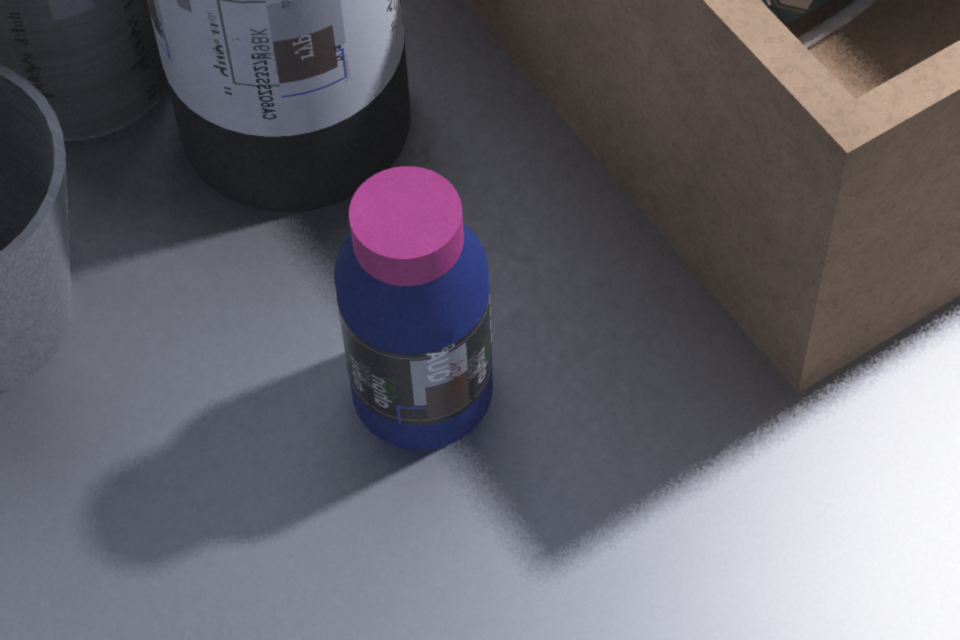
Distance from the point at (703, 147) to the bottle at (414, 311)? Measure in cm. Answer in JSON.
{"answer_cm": 10.1}
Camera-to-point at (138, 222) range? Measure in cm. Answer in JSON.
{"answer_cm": 66.6}
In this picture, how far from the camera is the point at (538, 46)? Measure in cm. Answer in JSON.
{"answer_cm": 67.1}
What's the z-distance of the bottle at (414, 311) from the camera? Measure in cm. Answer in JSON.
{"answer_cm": 56.1}
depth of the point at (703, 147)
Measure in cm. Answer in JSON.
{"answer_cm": 59.9}
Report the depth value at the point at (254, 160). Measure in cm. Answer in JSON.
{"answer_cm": 64.4}
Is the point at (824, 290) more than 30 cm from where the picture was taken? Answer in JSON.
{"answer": true}
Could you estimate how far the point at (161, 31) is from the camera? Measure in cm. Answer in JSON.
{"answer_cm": 61.7}
